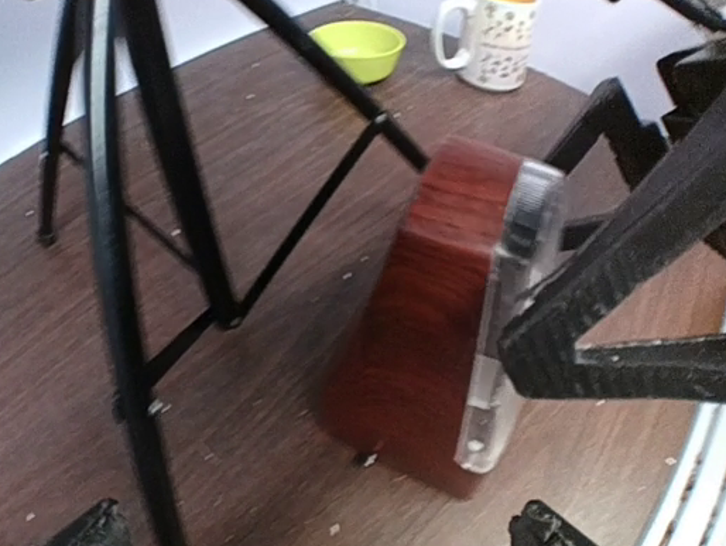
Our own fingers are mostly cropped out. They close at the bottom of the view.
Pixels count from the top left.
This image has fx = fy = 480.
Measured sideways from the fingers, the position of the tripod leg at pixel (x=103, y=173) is 7 cm to the left.
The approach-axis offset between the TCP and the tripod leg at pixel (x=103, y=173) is 7 cm.
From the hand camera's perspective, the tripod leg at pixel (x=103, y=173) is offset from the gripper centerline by 6 cm up.
